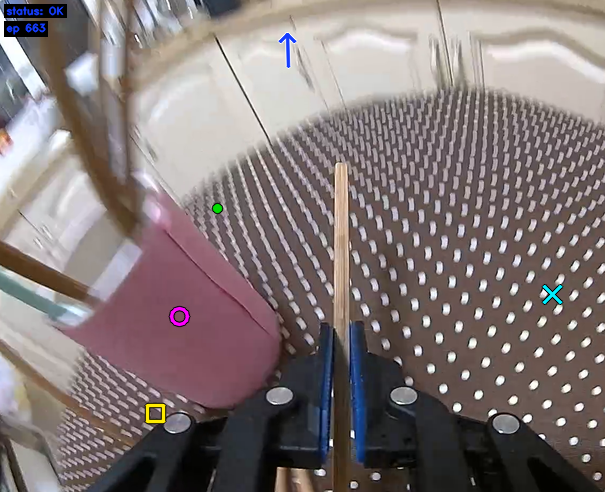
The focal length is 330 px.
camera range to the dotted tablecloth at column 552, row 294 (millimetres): 131
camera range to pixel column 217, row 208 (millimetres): 291
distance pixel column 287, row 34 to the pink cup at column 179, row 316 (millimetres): 849
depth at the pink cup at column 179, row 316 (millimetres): 116
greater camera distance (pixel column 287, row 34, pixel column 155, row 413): pixel column 287, row 34
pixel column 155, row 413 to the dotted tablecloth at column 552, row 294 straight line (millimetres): 245
